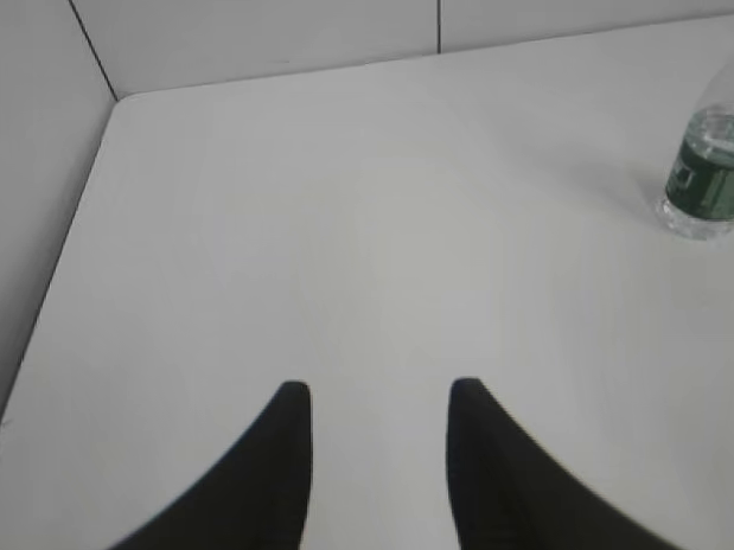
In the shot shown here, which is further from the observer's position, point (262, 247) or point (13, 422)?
point (262, 247)

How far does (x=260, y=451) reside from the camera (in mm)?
90

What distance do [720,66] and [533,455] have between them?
0.678 m

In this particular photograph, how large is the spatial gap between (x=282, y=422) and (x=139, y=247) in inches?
18.29

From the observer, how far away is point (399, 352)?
418 millimetres

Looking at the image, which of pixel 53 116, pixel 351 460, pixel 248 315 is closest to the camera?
pixel 351 460

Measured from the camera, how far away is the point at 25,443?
401mm

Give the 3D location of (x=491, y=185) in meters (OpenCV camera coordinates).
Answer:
(0.113, -0.081, 0.527)

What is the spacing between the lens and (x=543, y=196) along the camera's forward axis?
20.07 inches

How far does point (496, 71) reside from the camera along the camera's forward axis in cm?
65.6

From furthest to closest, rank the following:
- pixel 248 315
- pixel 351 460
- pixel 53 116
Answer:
pixel 53 116
pixel 248 315
pixel 351 460

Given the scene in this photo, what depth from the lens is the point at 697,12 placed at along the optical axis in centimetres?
69.2

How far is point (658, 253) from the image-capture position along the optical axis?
1.485 feet

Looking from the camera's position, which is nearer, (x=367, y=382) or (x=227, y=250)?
(x=367, y=382)

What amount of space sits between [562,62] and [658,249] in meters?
0.295

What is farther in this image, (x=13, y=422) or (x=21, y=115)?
(x=21, y=115)

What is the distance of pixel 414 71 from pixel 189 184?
11.52 inches

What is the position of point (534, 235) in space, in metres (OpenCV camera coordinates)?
(0.137, -0.033, 0.480)

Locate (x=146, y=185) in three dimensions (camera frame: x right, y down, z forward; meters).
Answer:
(-0.220, -0.089, 0.581)

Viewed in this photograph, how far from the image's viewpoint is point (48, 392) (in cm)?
42.7

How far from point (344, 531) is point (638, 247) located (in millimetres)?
304

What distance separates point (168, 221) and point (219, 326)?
146 millimetres

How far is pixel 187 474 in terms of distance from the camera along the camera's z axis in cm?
37.4
